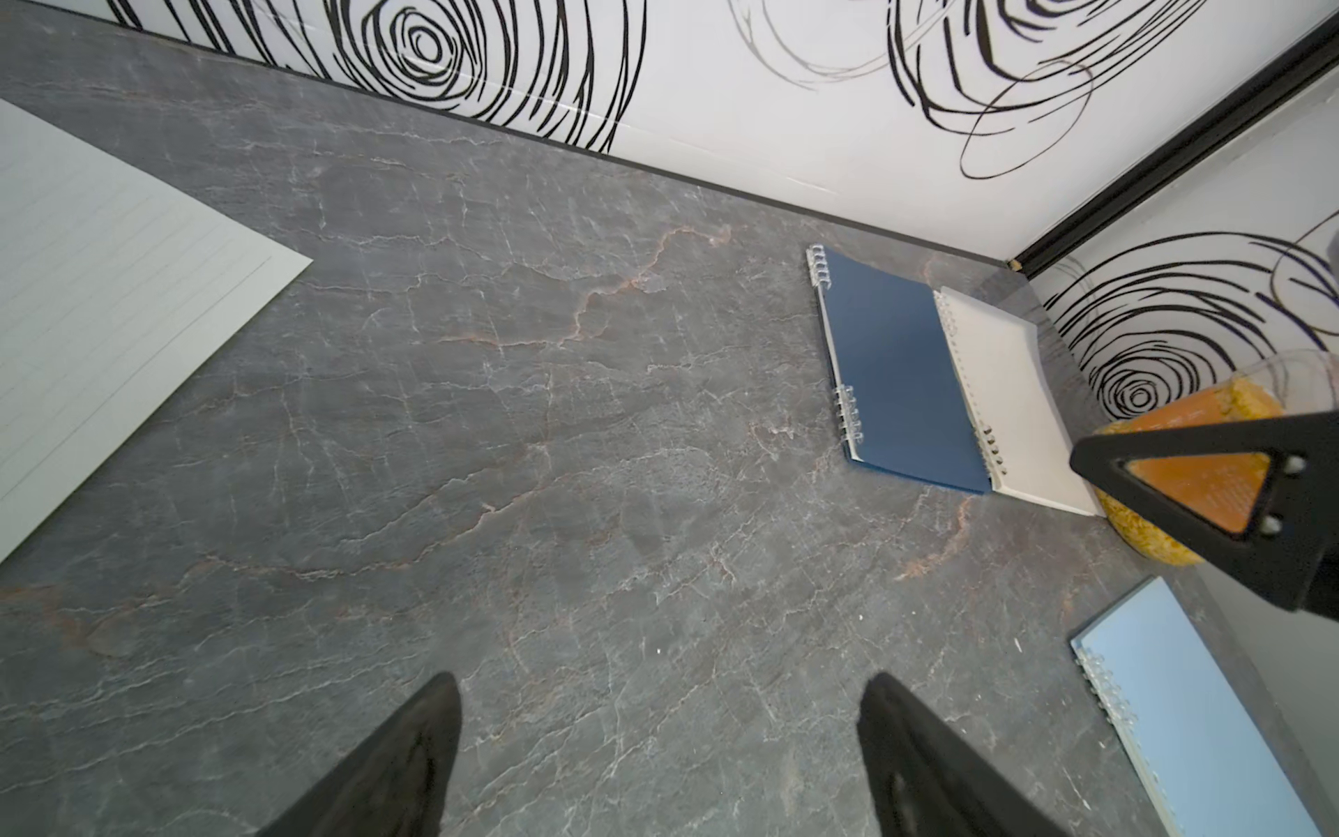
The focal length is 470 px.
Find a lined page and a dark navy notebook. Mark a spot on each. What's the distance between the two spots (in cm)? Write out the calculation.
Lined page: at (132, 277), depth ~ 20.6 cm
Dark navy notebook: at (909, 431), depth ~ 38.3 cm
Difference across the image ~ 43.9 cm
Depth difference = 38.3 - 20.6 = 17.7 cm
Distance = sqrt(difference across the image**2 + depth difference**2) = sqrt(43.9**2 + 17.7**2) = 47.3 cm
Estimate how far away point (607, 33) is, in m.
0.34
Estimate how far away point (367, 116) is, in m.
0.30
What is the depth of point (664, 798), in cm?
20.6
